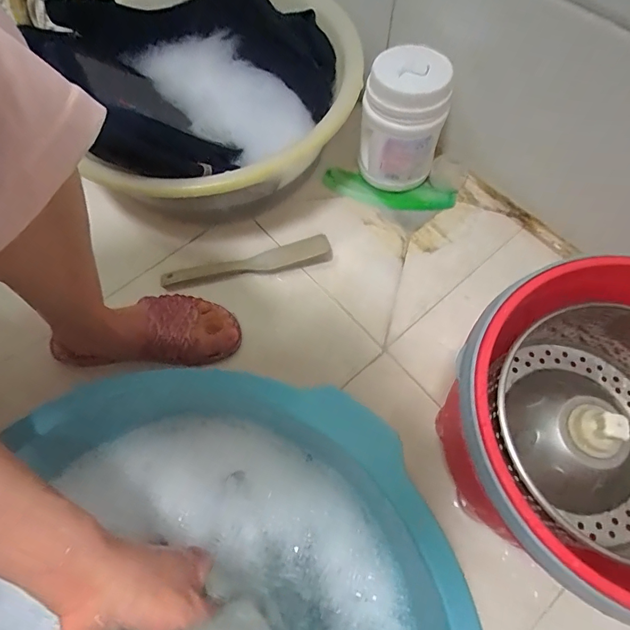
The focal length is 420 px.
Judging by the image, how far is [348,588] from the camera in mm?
324

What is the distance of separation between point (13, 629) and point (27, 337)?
0.304 m

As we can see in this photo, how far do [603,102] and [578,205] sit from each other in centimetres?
20.0

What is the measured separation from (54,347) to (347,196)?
45.0 centimetres

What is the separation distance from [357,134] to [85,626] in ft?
2.479

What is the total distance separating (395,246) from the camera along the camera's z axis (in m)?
0.584

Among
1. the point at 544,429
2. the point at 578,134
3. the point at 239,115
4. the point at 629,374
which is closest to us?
the point at 544,429

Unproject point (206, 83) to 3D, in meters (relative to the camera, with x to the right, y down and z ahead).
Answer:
(-0.163, -0.347, 0.624)

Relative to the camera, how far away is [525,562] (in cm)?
41.5

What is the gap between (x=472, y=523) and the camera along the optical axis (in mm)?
447

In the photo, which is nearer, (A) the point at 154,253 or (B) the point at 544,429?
(B) the point at 544,429

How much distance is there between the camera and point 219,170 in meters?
0.474

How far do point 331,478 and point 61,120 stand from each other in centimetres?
30.6

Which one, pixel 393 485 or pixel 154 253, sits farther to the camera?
pixel 154 253

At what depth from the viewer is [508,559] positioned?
42.2 cm

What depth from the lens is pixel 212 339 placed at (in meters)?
0.506

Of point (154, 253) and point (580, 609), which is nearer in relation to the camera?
point (580, 609)

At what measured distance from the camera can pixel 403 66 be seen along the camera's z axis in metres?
0.507

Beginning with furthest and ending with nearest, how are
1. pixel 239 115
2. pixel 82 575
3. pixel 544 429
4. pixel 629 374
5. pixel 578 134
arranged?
pixel 239 115, pixel 578 134, pixel 629 374, pixel 544 429, pixel 82 575

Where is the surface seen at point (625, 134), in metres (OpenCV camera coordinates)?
(0.363, -0.211, 0.485)

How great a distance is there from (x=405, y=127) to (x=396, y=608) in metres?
0.492

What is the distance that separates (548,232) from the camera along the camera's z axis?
0.575m

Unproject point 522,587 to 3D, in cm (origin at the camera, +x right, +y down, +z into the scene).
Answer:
(20.5, 26.8, 40.9)
